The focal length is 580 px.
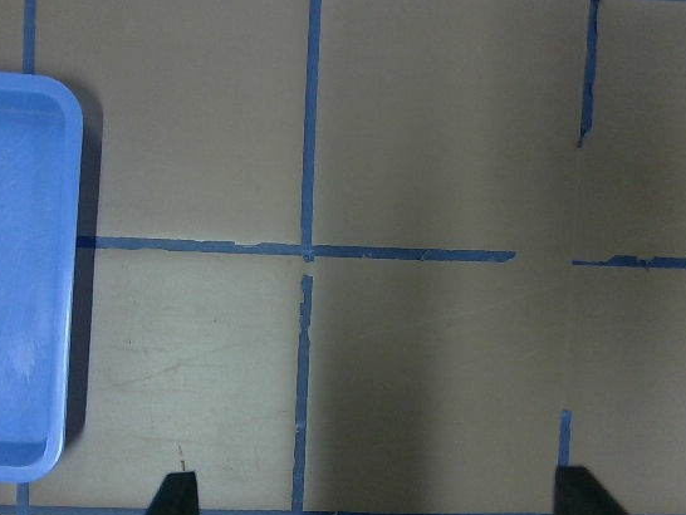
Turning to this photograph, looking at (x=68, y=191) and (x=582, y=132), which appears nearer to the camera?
(x=68, y=191)

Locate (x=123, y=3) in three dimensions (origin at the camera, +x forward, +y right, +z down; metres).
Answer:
(0.490, -0.185, -0.215)

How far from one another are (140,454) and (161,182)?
239mm

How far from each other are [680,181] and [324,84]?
1.083 ft

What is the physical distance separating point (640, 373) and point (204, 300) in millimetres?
399

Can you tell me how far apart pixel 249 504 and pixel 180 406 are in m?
0.108

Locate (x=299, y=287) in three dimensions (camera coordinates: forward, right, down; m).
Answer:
(0.509, -0.038, 0.026)

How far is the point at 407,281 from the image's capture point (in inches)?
20.30

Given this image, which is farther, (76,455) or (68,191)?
(76,455)

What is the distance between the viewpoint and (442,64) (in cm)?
51.1

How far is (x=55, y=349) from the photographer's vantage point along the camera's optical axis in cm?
47.2

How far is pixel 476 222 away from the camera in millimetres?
518

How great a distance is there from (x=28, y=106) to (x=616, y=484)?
0.615m

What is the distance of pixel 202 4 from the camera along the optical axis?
494 mm

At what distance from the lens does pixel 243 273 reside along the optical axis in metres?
0.505

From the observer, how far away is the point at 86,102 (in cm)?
49.0

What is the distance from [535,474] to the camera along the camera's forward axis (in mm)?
530

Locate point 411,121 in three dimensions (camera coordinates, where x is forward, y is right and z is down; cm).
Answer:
(51.1, 6.0, -11.9)

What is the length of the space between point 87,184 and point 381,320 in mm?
280

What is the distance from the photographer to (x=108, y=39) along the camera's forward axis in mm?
490

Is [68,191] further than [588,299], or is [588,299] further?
[588,299]
